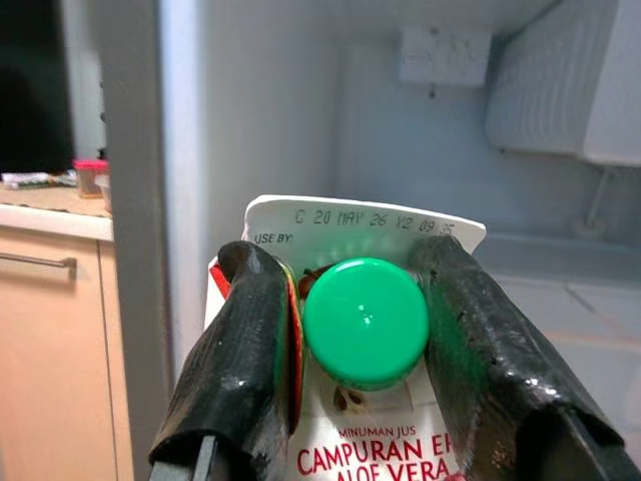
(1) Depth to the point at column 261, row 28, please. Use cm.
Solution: 18.5 cm.
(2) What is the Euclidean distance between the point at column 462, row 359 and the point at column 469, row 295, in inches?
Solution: 0.5 in.
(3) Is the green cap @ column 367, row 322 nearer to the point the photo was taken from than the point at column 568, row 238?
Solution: Yes.
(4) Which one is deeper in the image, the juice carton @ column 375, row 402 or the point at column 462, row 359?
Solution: The juice carton @ column 375, row 402.
